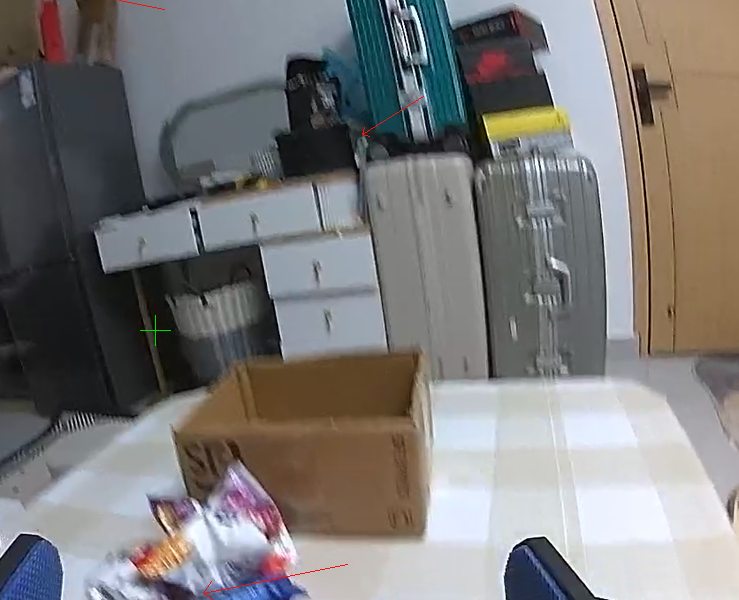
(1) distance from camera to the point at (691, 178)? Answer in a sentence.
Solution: Judging by eye, the point at (691, 178) is 177 cm from the camera.
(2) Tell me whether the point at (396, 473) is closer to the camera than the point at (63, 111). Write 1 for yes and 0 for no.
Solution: 1
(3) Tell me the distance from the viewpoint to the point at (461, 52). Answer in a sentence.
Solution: The distance from the camera to the point at (461, 52) comes out to 156 cm.
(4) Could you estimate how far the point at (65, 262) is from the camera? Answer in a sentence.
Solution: The point at (65, 262) sits 183 cm from the camera.
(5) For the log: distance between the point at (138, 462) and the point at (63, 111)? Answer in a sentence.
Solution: A straight line from the point at (138, 462) to the point at (63, 111) would be 176 cm long.
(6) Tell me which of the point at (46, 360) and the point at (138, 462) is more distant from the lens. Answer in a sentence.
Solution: Depth comparison of the point at (46, 360) and the point at (138, 462): the farther is the point at (46, 360).
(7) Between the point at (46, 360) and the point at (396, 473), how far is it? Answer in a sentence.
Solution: The straight-line distance between the point at (396, 473) and the point at (46, 360) is 214 cm.
